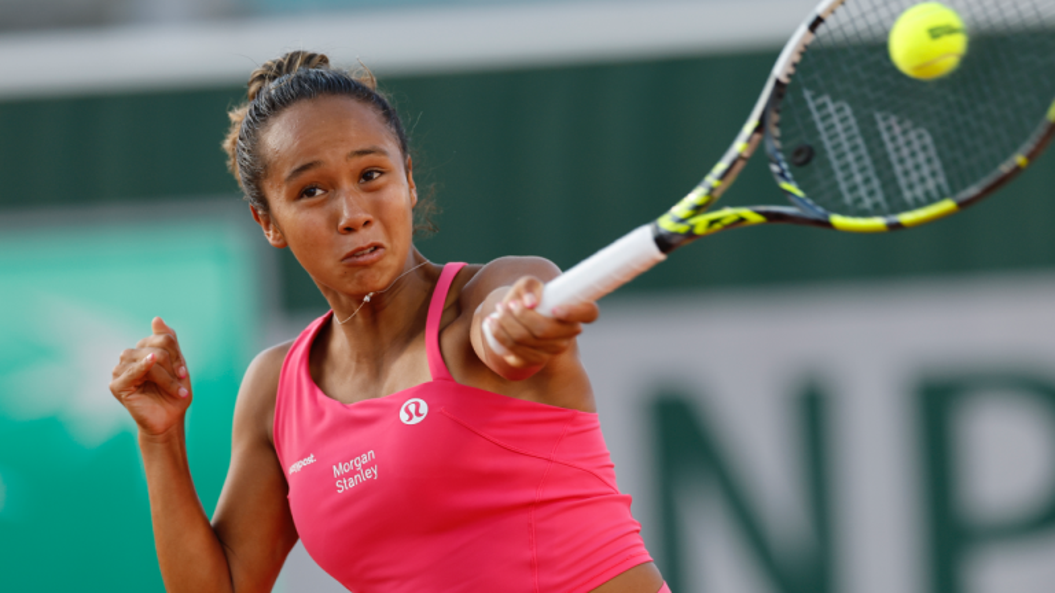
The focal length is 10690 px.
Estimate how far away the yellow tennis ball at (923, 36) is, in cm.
896.5
